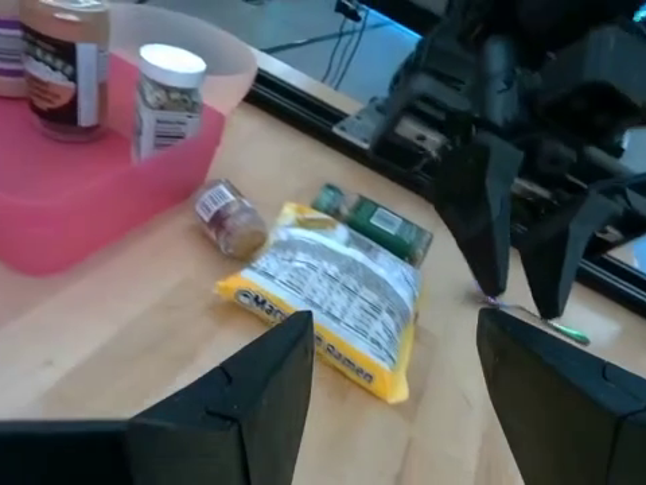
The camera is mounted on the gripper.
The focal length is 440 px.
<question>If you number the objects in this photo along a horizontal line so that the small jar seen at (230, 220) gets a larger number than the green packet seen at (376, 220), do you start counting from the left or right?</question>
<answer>right</answer>
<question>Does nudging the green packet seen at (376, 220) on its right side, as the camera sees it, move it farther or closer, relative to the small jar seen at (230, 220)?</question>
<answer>closer</answer>
